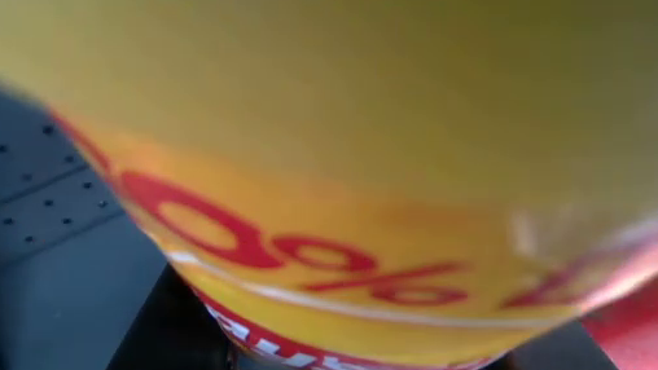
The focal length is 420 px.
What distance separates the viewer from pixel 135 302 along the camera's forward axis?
250 mm

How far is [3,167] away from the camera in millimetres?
211

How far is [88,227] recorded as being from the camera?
0.28 meters

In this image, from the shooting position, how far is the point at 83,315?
245 millimetres

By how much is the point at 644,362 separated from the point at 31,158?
0.948 feet

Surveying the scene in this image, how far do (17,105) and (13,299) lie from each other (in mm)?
131

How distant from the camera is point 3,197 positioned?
22.3 cm

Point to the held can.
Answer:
(341,149)

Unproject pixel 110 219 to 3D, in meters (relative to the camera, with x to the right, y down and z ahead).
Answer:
(-0.147, 0.023, 0.280)

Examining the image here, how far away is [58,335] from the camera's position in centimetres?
23.8

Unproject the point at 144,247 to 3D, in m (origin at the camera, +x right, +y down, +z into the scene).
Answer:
(-0.120, 0.041, 0.271)

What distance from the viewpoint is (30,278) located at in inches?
10.13

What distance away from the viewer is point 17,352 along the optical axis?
9.16 inches
